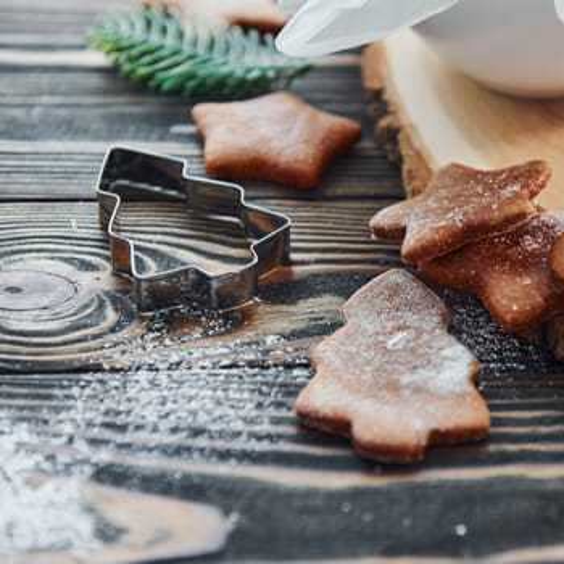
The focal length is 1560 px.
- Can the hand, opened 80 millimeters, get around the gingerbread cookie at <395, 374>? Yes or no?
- Yes
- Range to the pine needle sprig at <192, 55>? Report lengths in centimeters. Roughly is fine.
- Approx. 68 centimeters
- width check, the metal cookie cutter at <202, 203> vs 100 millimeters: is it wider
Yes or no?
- No
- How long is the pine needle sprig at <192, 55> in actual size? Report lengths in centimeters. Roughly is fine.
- Approx. 10 centimeters
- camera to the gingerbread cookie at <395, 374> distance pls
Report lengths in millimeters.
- Approx. 520 millimeters
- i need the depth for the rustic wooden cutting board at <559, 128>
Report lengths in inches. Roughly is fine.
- Approx. 25 inches
